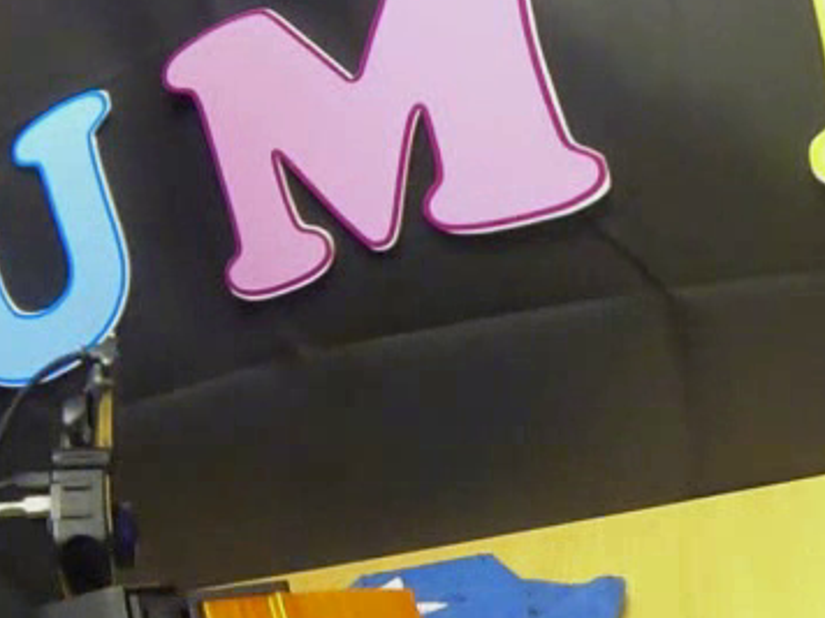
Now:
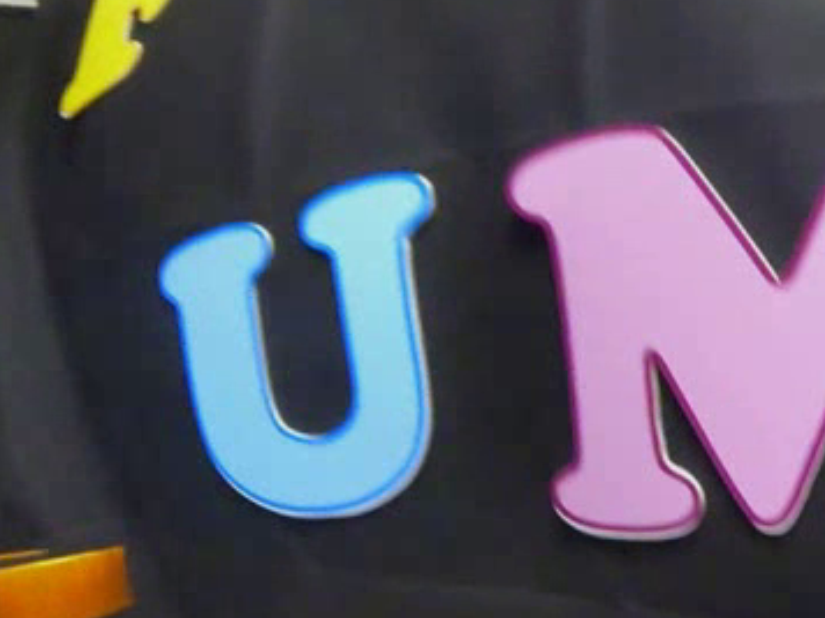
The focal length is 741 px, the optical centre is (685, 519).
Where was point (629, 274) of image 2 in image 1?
[252, 106]
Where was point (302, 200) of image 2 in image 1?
[13, 135]
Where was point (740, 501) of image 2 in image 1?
[357, 233]
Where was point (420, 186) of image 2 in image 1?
[100, 96]
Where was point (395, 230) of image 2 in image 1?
[85, 132]
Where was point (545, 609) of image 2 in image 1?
[248, 380]
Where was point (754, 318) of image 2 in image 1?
[340, 107]
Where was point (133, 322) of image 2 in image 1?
out of view
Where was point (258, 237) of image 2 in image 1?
out of view
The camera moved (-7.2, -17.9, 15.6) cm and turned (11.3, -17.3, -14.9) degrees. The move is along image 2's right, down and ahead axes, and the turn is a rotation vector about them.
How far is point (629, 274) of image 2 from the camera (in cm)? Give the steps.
In image 1: (252, 106)
Lens distortion: too large to triangulate
Estimated depth ≈ 45.3 cm
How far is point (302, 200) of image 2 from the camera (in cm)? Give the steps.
In image 1: (13, 135)
Lens distortion: too large to triangulate
Estimated depth ≈ 52.9 cm
